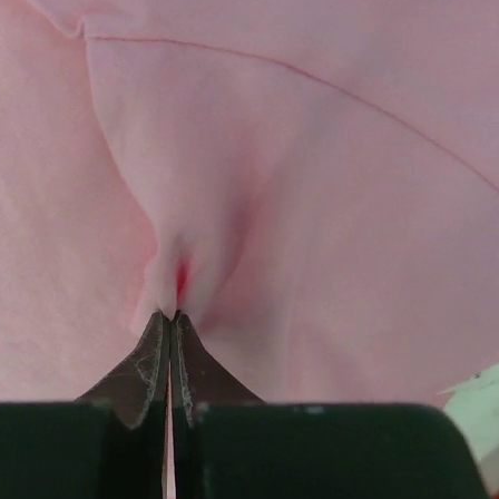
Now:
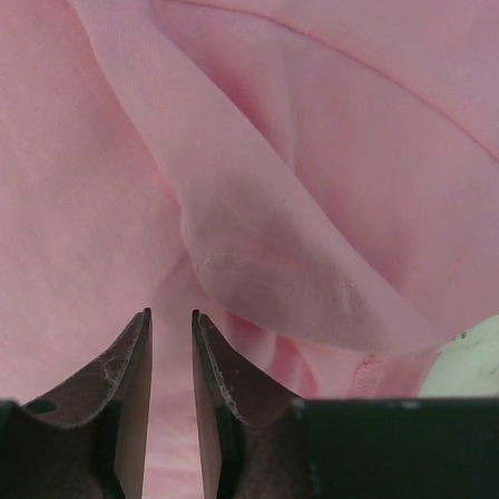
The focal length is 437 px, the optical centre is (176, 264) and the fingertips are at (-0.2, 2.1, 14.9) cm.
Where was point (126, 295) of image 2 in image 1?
[137, 326]
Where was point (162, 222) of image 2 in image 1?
[175, 257]
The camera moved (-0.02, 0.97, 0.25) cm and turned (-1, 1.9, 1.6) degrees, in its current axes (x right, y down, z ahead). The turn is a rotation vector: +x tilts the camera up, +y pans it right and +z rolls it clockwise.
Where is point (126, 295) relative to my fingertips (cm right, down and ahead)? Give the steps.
Match in image 1: (137, 326)
Lens distortion: small
With the camera's turn undone = (137, 326) rotated by (1, -1.9, -1.6) degrees = (124, 320)
Disparity in y = 320 − 295 = 25 px
Pixels from centre = 320 − 264 = 56 px
Depth = (focal length × move down − pixels from centre × move ahead) ÷ disparity = (437 × 0.97 − 56 × 0.25) ÷ 25 = (423.89 − 14) ÷ 25 = 409.89 ÷ 25 = 16.4 cm
Right of the camera = (x − centre x) × depth ÷ focal length = (126 − 176) × 16.4 ÷ 437 = -1.9 cm
Down from the camera = (y − centre y) × depth ÷ focal length = (295 − 264) × 16.4 ÷ 437 = 1.2 cm
From the fingertips = (right, down, depth) − fingertips = (-1.9, 1.2, 16.4) − (-0.2, 2.1, 14.9) = (-1.7, -0.9, 1.5) cm
Would the fingertips close on that exact spot? no
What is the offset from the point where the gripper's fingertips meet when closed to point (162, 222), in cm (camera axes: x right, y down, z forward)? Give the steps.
Match in image 1: (175, 257)
Lens distortion: small
With the camera's turn undone = (175, 257) rotated by (1, -1.9, -1.6) degrees = (160, 250)
Disparity in y = 250 − 222 = 28 px
Pixels from centre = 250 − 264 = -14 px
Depth = (focal length × move down − pixels from centre × move ahead) ÷ disparity = (437 × 0.97 − (-14) × 0.25) ÷ 28 = (423.89 − (-3.5)) ÷ 28 = 427.39 ÷ 28 = 15.3 cm
Right of the camera = (x − centre x) × depth ÷ focal length = (162 − 176) × 15.3 ÷ 437 = -0.5 cm
Down from the camera = (y − centre y) × depth ÷ focal length = (222 − 264) × 15.3 ÷ 437 = -1.5 cm
From the fingertips = (right, down, depth) − fingertips = (-0.5, -1.5, 15.3) − (-0.2, 2.1, 14.9) = (-0.3, -3.6, 0.4) cm
Would the fingertips close on that exact spot? no
